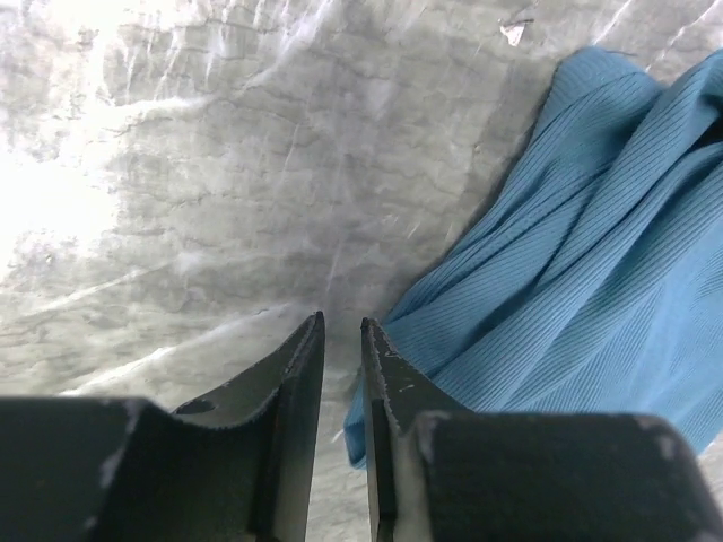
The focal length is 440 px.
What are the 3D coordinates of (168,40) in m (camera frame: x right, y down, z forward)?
(-0.047, -0.058, 0.108)

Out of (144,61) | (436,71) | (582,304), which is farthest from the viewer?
(582,304)

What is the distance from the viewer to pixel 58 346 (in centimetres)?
13.2

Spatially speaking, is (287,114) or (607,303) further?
(607,303)

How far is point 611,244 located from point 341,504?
0.16 metres

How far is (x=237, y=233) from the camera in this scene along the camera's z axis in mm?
134

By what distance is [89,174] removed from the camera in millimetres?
115

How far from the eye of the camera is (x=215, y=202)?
128 millimetres

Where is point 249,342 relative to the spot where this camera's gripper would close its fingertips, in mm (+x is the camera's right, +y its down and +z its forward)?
(-32, 6, 3)

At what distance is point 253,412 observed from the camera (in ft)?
0.23

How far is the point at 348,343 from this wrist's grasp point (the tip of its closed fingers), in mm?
18

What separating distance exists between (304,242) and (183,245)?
0.04 m

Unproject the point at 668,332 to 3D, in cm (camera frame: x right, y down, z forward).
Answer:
(13.6, 2.6, 19.3)

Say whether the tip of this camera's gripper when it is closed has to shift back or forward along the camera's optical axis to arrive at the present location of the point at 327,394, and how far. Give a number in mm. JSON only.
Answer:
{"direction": "forward", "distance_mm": 24}

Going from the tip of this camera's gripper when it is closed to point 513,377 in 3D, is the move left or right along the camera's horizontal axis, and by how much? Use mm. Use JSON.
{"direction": "right", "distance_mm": 57}

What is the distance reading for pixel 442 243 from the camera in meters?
0.16

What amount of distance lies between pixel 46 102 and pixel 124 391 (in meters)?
0.09

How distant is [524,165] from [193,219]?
107 millimetres

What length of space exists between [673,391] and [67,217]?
10.17 inches

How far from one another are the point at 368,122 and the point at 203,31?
5.0 centimetres

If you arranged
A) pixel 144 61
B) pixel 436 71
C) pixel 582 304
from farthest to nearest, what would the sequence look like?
pixel 582 304
pixel 436 71
pixel 144 61

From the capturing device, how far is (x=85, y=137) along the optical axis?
0.365 feet

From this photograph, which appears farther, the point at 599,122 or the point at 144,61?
the point at 599,122

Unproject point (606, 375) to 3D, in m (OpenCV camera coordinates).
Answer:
(0.104, 0.043, 0.186)

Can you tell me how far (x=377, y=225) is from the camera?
0.484 ft

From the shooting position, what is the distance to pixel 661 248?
0.15 metres
